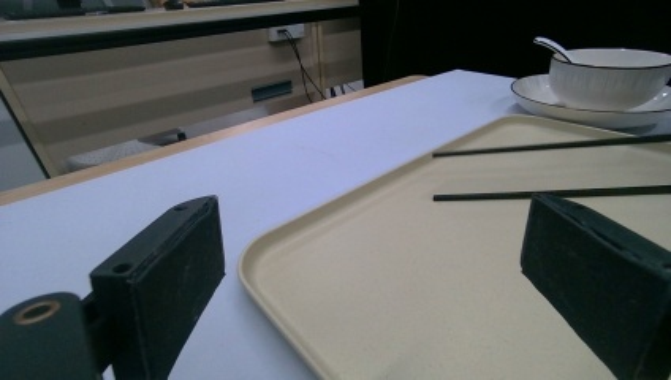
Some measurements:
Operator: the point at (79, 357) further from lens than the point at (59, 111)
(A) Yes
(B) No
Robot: (B)
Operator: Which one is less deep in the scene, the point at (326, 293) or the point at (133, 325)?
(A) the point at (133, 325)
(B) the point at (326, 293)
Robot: (A)
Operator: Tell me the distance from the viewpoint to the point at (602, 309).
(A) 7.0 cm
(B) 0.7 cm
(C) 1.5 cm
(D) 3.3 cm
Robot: (A)
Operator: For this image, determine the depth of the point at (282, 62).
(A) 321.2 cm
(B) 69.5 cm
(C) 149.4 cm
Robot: (C)
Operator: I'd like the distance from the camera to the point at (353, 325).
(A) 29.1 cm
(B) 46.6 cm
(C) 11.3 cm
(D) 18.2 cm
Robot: (D)
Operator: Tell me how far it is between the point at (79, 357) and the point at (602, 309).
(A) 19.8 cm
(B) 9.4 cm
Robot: (B)
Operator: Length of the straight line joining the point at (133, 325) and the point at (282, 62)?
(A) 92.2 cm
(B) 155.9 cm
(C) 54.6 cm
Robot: (B)
